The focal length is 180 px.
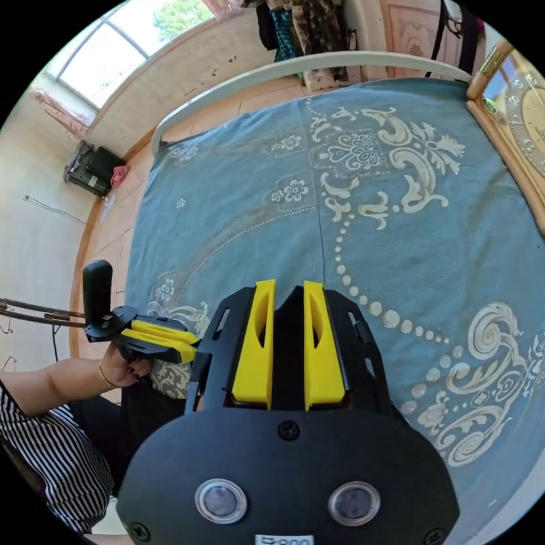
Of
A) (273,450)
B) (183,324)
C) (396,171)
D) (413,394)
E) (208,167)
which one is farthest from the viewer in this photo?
(208,167)

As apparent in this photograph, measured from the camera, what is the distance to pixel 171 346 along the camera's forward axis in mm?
226

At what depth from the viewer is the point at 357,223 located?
22.8 cm

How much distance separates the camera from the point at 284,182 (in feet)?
0.934

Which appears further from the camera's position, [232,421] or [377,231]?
[377,231]

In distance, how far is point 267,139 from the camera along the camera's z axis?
12.84 inches

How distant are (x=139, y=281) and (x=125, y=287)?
0.082 metres

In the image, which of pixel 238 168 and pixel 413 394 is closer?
pixel 413 394

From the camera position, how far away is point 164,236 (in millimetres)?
366

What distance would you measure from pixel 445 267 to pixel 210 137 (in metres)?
0.566

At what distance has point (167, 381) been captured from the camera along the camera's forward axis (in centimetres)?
28.4

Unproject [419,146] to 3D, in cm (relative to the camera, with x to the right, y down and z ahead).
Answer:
(24.3, -22.6, 21.2)

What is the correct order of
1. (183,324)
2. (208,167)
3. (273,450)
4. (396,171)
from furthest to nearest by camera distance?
1. (208,167)
2. (183,324)
3. (396,171)
4. (273,450)

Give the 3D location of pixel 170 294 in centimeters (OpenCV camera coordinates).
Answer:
(-19.5, 3.8, 32.3)

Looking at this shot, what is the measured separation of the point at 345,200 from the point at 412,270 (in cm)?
13.3

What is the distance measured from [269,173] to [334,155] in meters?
0.115

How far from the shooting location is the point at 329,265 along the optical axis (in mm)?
230

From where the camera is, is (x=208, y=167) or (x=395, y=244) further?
(x=208, y=167)

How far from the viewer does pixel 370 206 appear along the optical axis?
22.6 centimetres

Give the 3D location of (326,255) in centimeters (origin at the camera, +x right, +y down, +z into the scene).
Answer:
(7.0, -2.3, 23.4)

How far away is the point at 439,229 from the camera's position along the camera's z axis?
182 mm

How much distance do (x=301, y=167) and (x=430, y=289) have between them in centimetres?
26.7

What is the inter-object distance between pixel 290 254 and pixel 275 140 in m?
0.248
